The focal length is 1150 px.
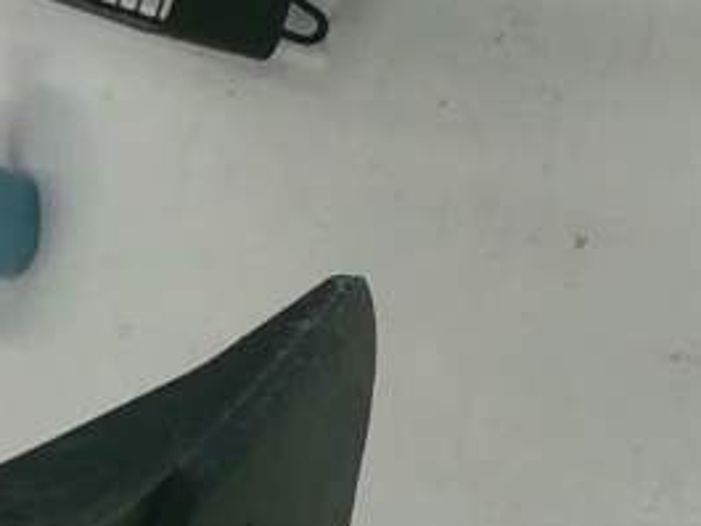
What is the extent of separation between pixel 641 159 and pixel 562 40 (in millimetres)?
57

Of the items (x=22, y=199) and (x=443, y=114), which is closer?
(x=443, y=114)

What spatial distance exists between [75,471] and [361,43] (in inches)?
15.44

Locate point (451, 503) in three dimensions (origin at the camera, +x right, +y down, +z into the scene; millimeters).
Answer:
(36, 83, 406)

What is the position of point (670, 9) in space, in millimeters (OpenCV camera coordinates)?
(104, -83, 360)

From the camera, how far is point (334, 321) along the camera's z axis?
13.0 cm

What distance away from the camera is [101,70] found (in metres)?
0.607

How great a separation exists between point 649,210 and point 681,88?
0.041 meters

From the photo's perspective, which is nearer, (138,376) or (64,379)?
(138,376)

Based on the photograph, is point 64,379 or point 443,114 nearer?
point 443,114

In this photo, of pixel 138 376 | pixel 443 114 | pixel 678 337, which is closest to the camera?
pixel 678 337

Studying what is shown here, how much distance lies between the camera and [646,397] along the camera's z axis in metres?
0.352

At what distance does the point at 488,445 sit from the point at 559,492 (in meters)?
0.034

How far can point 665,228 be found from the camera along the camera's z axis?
0.353m

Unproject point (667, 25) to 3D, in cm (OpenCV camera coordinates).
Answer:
(10.3, -7.8, 36.0)

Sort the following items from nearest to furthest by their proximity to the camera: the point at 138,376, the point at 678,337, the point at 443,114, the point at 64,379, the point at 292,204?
the point at 678,337 → the point at 443,114 → the point at 292,204 → the point at 138,376 → the point at 64,379

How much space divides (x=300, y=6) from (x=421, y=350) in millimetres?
156

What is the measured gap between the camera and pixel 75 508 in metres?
0.081

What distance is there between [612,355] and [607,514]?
0.049 meters

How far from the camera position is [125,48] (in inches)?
23.36

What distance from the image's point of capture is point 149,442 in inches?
3.77

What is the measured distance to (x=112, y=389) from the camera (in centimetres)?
56.4

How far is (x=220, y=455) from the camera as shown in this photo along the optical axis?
9.4 cm
